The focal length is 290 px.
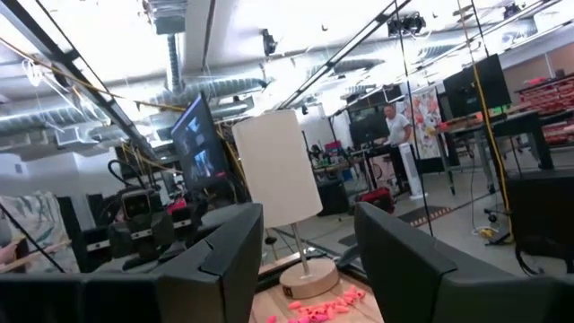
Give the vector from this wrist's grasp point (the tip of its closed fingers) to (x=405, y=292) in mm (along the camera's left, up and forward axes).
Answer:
(-19, -13, -38)

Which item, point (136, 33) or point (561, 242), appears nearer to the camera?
point (561, 242)

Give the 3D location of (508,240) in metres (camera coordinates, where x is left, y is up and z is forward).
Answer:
(-1.732, -0.602, 2.227)

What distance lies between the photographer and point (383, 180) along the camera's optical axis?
4.582 meters

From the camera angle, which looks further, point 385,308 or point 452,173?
point 452,173

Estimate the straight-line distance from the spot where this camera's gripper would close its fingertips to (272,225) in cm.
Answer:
53.2

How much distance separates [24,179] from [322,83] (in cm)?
471.7

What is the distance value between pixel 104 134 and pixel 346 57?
4.196 m

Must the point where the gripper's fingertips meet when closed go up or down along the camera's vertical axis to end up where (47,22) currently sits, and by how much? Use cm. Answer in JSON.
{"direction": "up", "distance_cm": 138.6}

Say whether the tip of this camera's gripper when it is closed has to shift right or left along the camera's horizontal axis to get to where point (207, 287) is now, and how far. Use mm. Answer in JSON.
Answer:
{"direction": "left", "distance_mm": 25}

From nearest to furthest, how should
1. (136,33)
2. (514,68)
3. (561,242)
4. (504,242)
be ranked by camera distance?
(561,242)
(504,242)
(136,33)
(514,68)

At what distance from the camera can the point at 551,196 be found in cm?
177.4

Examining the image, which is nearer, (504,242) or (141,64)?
(504,242)

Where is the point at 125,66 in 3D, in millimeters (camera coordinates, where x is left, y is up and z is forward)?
(2155, 1296, 3901)

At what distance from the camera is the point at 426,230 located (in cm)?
290.7

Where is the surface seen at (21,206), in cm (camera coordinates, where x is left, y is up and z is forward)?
(274.7, -45.7, 300.4)

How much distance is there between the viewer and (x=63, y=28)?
2.991 m

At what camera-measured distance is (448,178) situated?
4.196 m

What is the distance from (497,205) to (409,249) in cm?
357.1

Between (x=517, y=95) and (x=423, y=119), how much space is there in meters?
1.536

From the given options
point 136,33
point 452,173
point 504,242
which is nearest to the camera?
point 504,242

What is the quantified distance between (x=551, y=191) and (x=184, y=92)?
14.174 ft

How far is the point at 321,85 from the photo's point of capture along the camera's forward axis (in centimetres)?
525.4

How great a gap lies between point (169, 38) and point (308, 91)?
8.478 feet

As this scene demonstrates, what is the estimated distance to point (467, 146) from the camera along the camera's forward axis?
170.44 inches

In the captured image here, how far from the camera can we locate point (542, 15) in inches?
187.94

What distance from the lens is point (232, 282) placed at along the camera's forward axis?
2.63 inches
